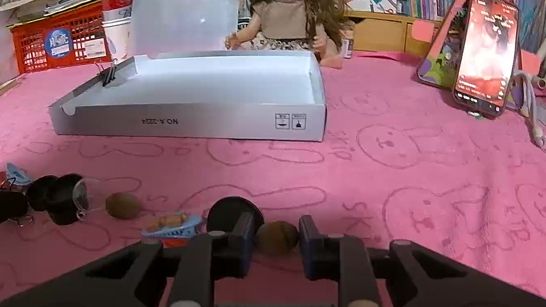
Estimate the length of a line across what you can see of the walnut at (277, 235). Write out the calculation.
Physical size ≈ 2.0 cm
Edge pixels: (277, 220), (277, 256)
Size in pixels = 256 - 220 = 36 px
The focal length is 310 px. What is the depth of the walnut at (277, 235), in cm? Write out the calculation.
Distance = focal length · physical size / size in pixels = 310 · 2.0 / 36 = 17.2 cm
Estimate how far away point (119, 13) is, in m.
0.506
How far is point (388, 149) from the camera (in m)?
0.264
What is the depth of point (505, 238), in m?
0.157
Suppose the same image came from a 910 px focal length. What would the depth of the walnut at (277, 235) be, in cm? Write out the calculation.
Distance = focal length · physical size / size in pixels = 910 · 2.0 / 36 = 50.6 cm
